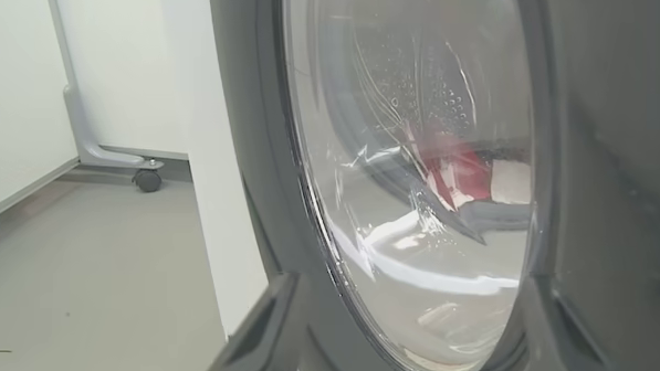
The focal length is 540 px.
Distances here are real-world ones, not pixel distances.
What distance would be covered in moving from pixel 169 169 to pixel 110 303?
0.488 meters

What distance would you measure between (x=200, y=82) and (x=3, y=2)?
2.679 feet

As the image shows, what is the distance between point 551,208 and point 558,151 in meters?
0.013

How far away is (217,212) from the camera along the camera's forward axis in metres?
0.562

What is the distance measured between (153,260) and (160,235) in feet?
0.315

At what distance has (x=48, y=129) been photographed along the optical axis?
1.255 m

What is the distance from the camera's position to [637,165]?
8.8 centimetres

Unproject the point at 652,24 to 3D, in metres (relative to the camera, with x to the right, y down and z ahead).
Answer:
(0.052, -0.026, 0.081)

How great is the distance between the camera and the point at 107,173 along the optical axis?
1425 mm

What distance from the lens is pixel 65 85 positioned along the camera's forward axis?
1.297m

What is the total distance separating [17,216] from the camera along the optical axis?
1265mm

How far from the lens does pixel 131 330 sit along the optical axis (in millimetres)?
870

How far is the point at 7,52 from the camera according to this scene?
113.8cm

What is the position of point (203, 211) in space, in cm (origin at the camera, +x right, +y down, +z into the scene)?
(-12.2, 2.8, 56.4)

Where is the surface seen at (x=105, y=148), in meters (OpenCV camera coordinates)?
(-0.513, -0.079, 1.367)

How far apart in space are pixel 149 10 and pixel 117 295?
576 mm

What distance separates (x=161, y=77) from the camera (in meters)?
1.240
